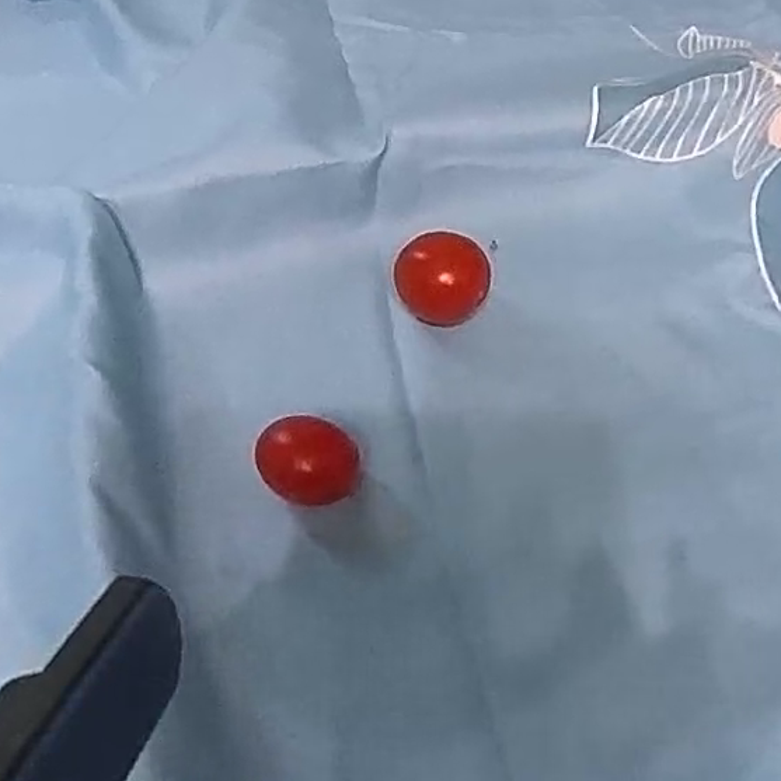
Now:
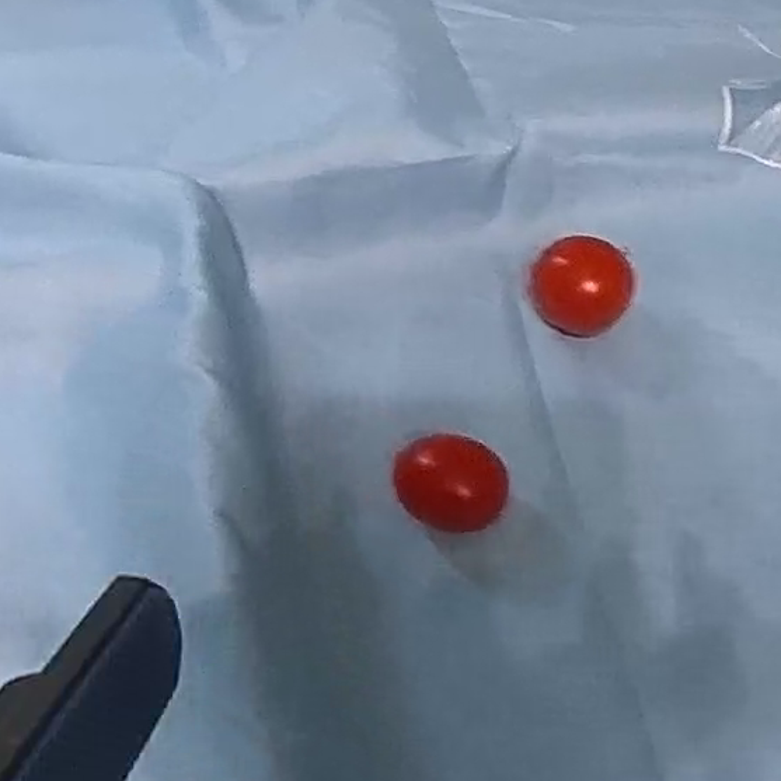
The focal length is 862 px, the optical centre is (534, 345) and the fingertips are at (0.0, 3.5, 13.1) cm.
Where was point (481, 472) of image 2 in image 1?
[333, 450]
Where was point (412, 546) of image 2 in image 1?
[273, 518]
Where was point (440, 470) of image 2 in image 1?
[295, 448]
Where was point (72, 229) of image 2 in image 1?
out of view
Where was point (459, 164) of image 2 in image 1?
[329, 170]
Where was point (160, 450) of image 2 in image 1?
[56, 436]
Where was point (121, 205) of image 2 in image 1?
[33, 218]
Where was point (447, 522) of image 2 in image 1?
[303, 496]
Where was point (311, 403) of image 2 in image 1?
[192, 391]
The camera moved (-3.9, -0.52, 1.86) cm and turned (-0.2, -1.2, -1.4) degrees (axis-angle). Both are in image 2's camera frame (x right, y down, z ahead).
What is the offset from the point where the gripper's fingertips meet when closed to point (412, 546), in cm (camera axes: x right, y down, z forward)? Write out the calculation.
In image 1: (273, 518)
Lens distortion: too large to triangulate
Estimated depth ≈ 22.0 cm
Right of the camera ≈ -3.2 cm
Down from the camera ≈ 5.3 cm
From the fingertips = (right, down, depth) - fingertips = (-3.2, 5.3, 22.0) - (0.0, 3.5, 13.1) = (-3.2, 1.8, 8.9) cm
Between the fingers? no
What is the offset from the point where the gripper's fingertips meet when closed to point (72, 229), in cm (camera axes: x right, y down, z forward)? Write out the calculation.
In image 1: out of view, so can't triangulate
Estimated depth ≈ 23.9 cm
Right of the camera ≈ -14.4 cm
Down from the camera ≈ -3.6 cm
From the fingertips = (right, down, depth) - fingertips = (-14.4, -3.6, 23.9) - (0.0, 3.5, 13.1) = (-14.4, -7.1, 10.8) cm
Between the fingers? no
